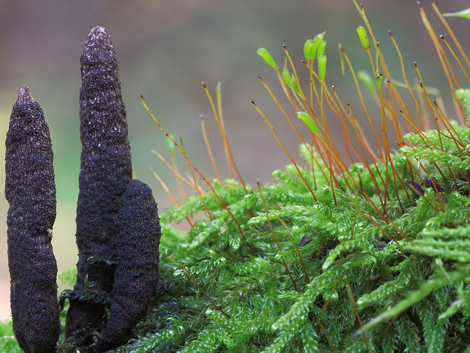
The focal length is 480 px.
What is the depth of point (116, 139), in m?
0.082
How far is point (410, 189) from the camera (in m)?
0.090
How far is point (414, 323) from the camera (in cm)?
6.9
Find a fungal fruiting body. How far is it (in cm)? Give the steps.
Position in the image: (97, 219)
Endpoints: (79, 344), (92, 29)
Apparent size = √((92 - 79)² + (344 - 29)²) = 315 px
Real size ≈ 5.0 cm
Depth = focal length · real size / apparent size = 480 · 5.0 / 315 = 7.6 cm
